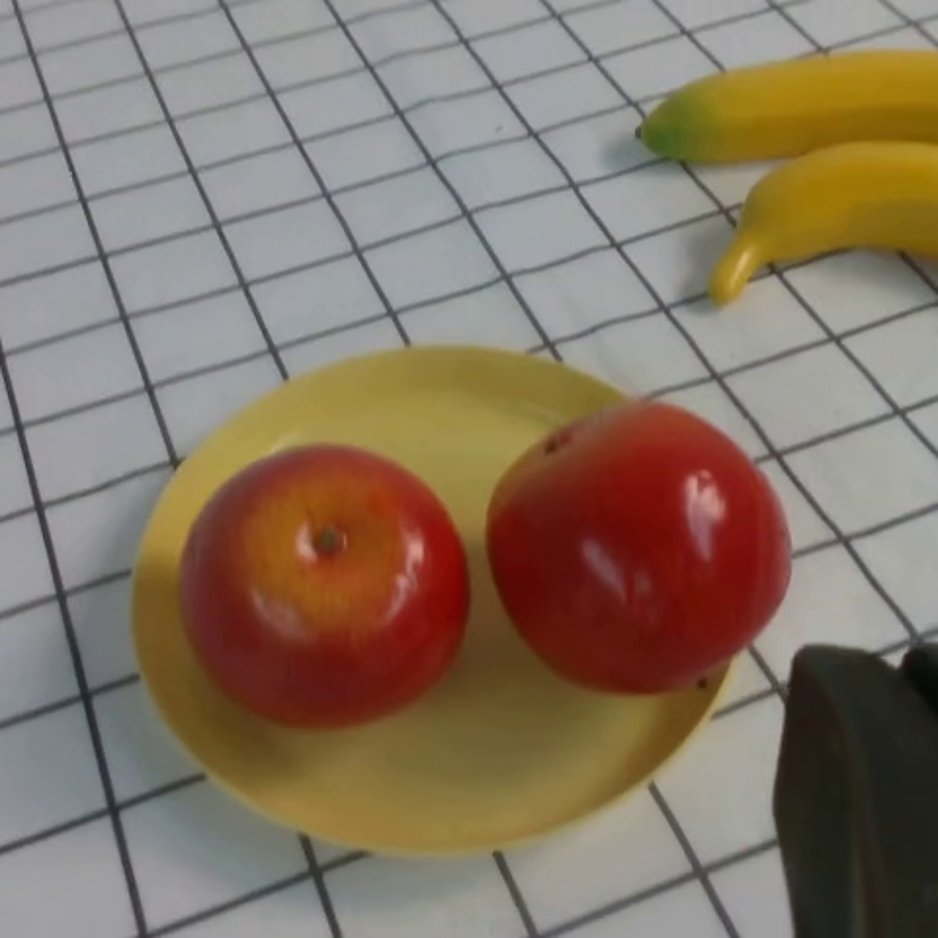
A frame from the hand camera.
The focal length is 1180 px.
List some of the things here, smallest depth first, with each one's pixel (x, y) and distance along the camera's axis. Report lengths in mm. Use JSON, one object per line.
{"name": "red apple", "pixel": [636, 546], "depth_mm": 290}
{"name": "red apple", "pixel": [323, 585], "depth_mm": 296}
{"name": "yellow plate", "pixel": [505, 753], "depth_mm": 343}

